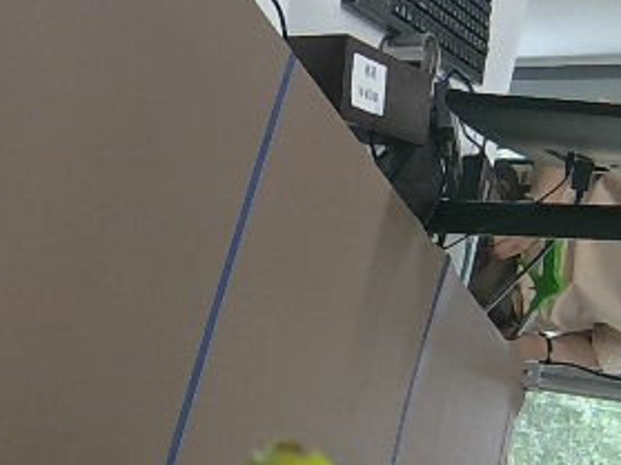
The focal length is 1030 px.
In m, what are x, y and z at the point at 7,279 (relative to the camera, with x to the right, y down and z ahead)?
(-0.161, 0.025, 0.538)

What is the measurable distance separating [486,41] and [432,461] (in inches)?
24.92

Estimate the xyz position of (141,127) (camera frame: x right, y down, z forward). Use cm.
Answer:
(-10.5, -6.5, 63.5)

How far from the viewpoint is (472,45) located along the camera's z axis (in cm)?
145.1

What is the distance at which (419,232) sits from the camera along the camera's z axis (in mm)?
1074

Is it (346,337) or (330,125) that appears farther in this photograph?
(346,337)

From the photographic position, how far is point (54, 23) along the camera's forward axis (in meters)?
0.556

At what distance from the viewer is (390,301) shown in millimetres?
1021

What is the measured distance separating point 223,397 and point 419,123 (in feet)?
1.651

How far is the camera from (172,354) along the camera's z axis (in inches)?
27.04

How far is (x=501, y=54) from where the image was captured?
162.7 centimetres

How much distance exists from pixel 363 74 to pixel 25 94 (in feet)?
1.712

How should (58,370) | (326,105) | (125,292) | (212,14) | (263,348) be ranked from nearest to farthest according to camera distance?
(58,370) → (125,292) → (212,14) → (263,348) → (326,105)

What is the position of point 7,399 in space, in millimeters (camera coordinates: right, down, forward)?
(-163, 91, 545)

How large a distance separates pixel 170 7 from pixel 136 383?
0.794ft

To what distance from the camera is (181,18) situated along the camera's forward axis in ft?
2.185

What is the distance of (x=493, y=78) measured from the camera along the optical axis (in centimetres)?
158.6

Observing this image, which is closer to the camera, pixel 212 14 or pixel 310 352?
pixel 212 14

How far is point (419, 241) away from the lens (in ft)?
3.533

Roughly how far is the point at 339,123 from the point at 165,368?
304 millimetres

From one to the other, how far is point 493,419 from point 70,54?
927 millimetres

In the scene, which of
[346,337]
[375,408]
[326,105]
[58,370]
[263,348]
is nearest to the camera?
[58,370]

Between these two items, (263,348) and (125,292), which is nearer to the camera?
(125,292)
